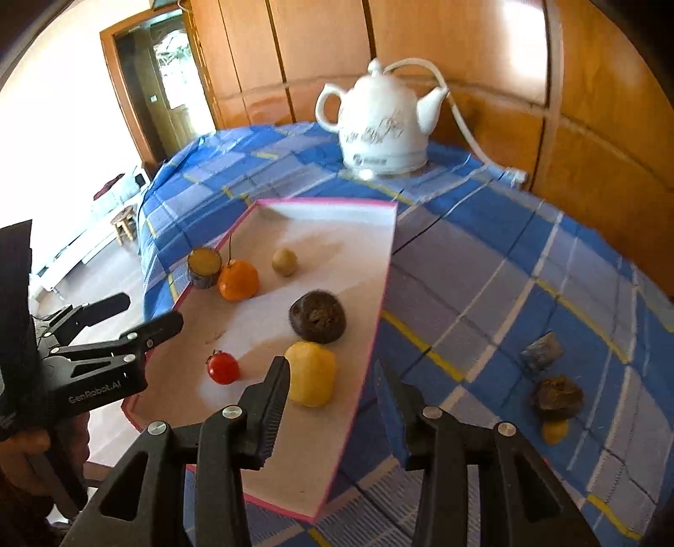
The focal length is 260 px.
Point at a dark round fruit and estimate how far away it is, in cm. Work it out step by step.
Pixel: (318, 317)
Edges: (303, 295), (333, 341)
Apparent size = √((333 - 303)² + (341 - 295)²) = 55 px
Real size ≈ 4.5 cm
Depth = focal length × real size / apparent size = 260 × 4.5 / 55 = 21.3 cm
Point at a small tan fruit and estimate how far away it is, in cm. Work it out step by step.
Pixel: (284, 262)
Edges: (273, 254), (296, 270)
Apparent size = √((296 - 273)² + (270 - 254)²) = 28 px
Real size ≈ 2.8 cm
Depth = focal length × real size / apparent size = 260 × 2.8 / 28 = 26.0 cm
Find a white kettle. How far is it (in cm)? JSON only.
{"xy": [381, 120], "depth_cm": 30.6}
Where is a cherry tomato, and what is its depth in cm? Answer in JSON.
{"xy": [222, 367], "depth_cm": 17.9}
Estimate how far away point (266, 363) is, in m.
0.202
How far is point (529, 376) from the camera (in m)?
0.162
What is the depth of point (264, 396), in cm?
8.5
